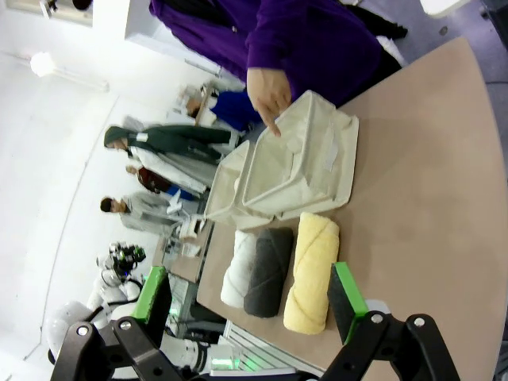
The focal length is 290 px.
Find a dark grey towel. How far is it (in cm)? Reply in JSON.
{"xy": [274, 245], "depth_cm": 65.1}
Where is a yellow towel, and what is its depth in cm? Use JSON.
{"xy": [305, 311], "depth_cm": 46.4}
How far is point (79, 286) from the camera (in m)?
4.371
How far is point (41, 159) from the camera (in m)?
4.445
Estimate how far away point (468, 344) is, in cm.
24.3
